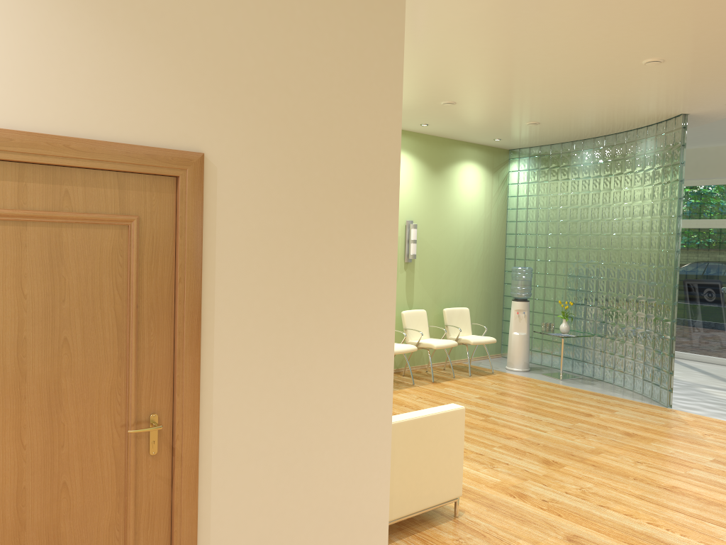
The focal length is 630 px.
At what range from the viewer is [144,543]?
2361 mm

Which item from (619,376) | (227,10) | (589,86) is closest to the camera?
(227,10)

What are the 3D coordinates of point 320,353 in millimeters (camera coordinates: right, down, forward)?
(-193, 361, 2822)

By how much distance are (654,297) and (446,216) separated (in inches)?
120

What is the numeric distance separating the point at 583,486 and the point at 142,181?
4.02 m

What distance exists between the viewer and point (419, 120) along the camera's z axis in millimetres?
7953

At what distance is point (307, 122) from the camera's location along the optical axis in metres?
2.71

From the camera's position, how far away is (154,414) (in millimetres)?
2351

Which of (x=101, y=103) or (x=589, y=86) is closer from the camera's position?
(x=101, y=103)

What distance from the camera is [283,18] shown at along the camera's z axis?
8.55ft

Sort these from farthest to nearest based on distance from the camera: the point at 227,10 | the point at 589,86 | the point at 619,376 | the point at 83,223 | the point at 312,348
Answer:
the point at 619,376, the point at 589,86, the point at 312,348, the point at 227,10, the point at 83,223

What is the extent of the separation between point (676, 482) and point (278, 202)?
161 inches

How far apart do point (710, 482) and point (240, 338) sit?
424 centimetres

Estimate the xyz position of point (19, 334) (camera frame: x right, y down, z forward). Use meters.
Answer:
(-1.12, 0.20, 2.05)

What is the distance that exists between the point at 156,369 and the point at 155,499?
1.64ft

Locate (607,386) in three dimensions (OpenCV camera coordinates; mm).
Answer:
(3230, 1500, 8290)

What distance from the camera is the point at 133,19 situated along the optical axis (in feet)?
7.27

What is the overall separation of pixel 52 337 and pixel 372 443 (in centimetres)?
156

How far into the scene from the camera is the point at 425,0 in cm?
401

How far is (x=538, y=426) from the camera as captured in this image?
6324 millimetres

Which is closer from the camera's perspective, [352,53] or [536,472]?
[352,53]

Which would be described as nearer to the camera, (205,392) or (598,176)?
(205,392)

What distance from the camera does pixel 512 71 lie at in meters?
5.57
